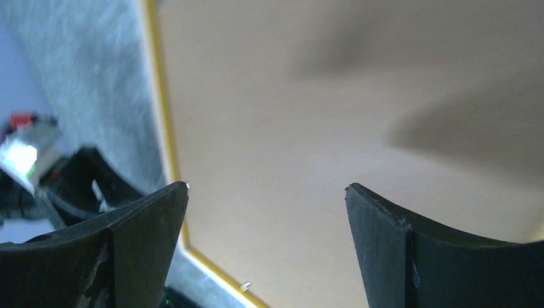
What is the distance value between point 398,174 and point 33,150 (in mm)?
340

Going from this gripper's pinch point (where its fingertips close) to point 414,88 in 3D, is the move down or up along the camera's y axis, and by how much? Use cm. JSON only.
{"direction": "up", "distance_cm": 5.4}

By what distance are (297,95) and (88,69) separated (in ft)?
1.206

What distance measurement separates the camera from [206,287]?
1.502 ft

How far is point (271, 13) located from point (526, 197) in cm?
18.5

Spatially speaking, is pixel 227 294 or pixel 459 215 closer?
pixel 459 215

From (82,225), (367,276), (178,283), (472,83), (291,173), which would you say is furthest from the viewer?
(178,283)

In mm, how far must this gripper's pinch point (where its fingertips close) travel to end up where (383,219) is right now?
68

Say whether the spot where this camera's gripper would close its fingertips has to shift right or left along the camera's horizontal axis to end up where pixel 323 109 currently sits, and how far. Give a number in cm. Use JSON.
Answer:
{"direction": "right", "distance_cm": 3.8}

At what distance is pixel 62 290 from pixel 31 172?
305 mm

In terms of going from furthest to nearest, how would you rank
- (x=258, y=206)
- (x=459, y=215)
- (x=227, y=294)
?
1. (x=227, y=294)
2. (x=258, y=206)
3. (x=459, y=215)

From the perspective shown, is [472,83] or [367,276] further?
[472,83]

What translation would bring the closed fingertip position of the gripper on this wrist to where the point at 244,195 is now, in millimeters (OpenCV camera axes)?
(-29, 26, 143)

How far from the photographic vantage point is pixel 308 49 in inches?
7.26

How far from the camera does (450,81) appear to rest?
141mm

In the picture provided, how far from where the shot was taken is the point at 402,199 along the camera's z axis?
0.603 ft

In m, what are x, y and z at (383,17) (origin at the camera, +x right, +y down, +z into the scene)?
(0.057, -0.072, 0.148)

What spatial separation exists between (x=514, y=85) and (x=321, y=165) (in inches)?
4.85

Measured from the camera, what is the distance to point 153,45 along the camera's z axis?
279 mm

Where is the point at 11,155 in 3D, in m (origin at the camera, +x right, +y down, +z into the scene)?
(-0.266, 0.003, 0.275)

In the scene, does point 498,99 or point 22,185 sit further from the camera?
point 22,185

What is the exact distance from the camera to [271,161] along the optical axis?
0.248m

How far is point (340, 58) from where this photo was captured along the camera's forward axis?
0.568 feet

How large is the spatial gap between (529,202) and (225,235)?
0.293 meters

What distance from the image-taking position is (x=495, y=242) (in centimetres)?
6.8

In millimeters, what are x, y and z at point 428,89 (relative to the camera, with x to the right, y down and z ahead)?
(81, -34, 148)

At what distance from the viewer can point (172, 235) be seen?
0.423 ft
